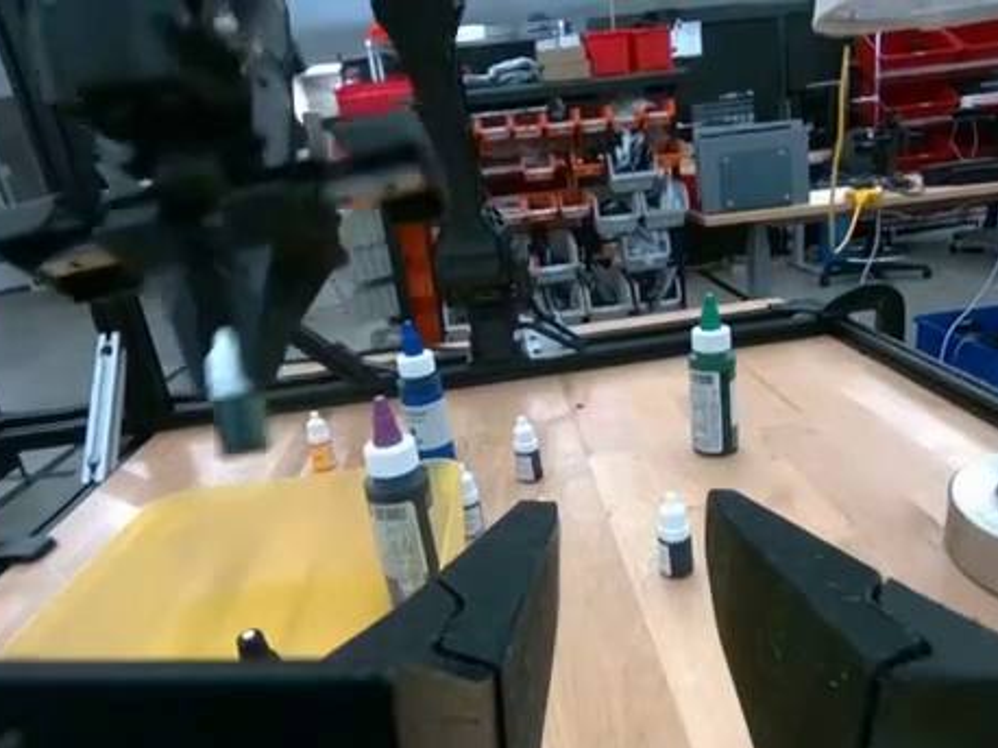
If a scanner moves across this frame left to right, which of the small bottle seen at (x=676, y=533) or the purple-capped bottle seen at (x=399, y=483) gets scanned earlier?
The purple-capped bottle

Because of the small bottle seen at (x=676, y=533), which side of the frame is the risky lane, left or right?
Right

